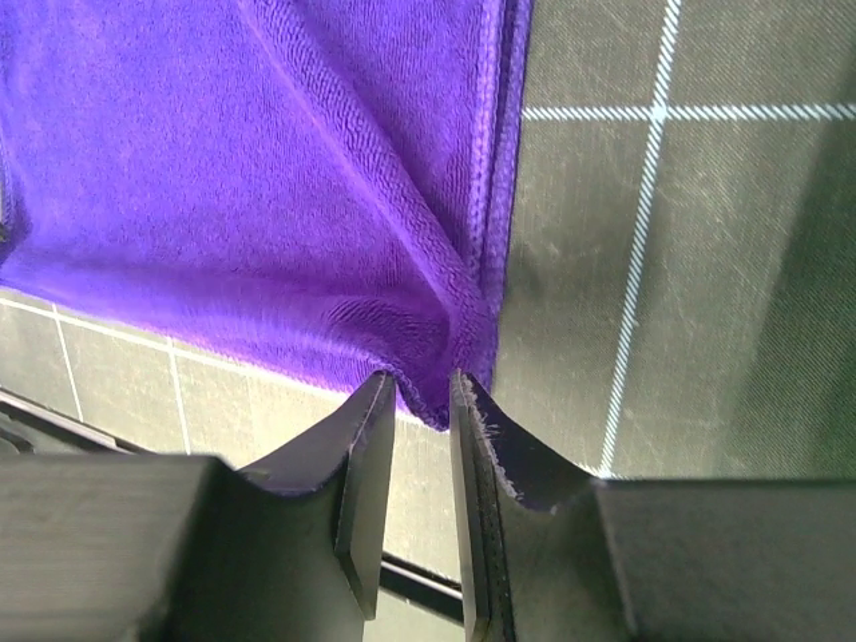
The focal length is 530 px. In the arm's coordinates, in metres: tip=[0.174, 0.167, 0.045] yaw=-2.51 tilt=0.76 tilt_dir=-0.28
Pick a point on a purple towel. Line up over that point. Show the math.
Purple towel: pixel (269, 183)
Where the gripper would land: (448, 364)
Offset right in the picture ~ -0.078 m
Offset up in the picture ~ 0.052 m
Picture right, in the arm's axes = (cos(yaw), sin(yaw)) = (cos(-2.51), sin(-2.51)) = (-0.807, -0.590)
Picture up, in the arm's axes = (-sin(yaw), cos(yaw)) = (0.590, -0.807)
Move = offset right * picture right + offset up * picture up = -0.078 * (-0.807, -0.590) + 0.052 * (0.590, -0.807) = (0.094, 0.004) m
Goal = tip + move = (0.174, 0.167) + (0.094, 0.004) = (0.268, 0.171) m
Distance to move = sqrt(0.094**2 + 0.004**2) = 0.094 m
Lined up to begin with (within 0.02 m)? 0.094 >= 0.02, so no
